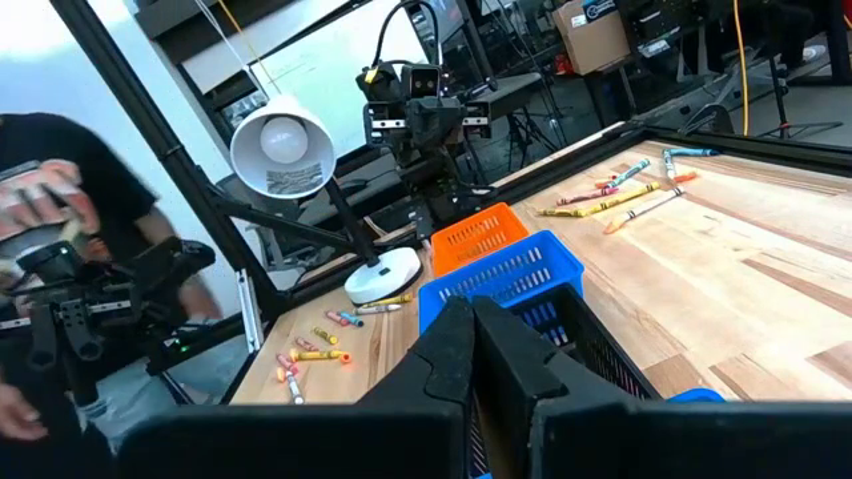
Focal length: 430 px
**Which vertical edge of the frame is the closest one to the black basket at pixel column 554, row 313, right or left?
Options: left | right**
right

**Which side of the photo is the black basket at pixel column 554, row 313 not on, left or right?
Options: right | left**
left

